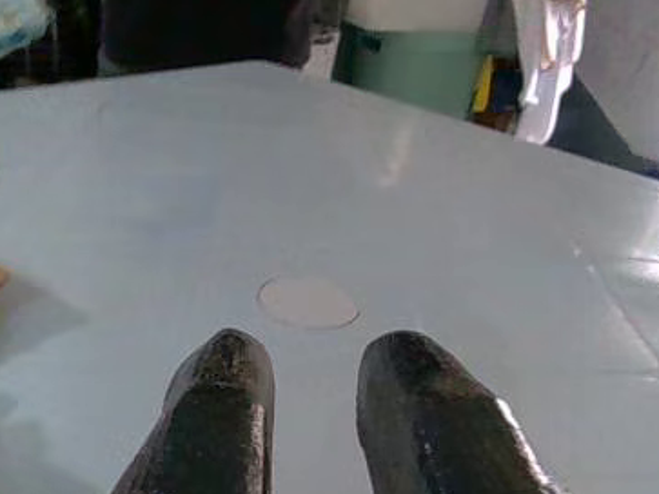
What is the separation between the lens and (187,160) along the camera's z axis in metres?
0.482

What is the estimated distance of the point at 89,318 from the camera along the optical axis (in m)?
0.286

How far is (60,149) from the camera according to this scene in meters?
0.466

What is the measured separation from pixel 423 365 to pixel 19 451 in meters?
0.173

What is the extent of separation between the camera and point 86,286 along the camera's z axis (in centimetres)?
31.0

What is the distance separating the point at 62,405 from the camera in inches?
9.24

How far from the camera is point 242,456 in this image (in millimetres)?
66

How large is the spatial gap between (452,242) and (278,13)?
682mm

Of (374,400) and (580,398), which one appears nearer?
(374,400)

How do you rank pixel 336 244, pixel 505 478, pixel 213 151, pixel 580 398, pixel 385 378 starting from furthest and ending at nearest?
pixel 213 151
pixel 336 244
pixel 580 398
pixel 385 378
pixel 505 478

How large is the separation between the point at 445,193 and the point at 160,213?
0.628ft

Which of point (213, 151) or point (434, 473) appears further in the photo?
point (213, 151)

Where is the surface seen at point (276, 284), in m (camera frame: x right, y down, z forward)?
(-0.025, 0.017, 0.341)

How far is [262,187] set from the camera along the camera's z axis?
456 millimetres

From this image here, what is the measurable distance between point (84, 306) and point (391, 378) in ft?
0.774

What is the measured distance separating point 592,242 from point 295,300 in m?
0.204

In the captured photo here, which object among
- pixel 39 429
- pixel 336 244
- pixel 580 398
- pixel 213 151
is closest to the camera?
pixel 39 429

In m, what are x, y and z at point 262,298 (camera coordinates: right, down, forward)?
(-0.030, 0.023, 0.326)

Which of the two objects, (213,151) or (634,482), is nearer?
(634,482)

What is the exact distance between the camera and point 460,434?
70mm

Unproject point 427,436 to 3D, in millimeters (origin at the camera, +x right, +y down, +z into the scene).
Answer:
(9, 18, 70)

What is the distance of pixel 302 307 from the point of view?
32.5 cm

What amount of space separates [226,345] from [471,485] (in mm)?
40
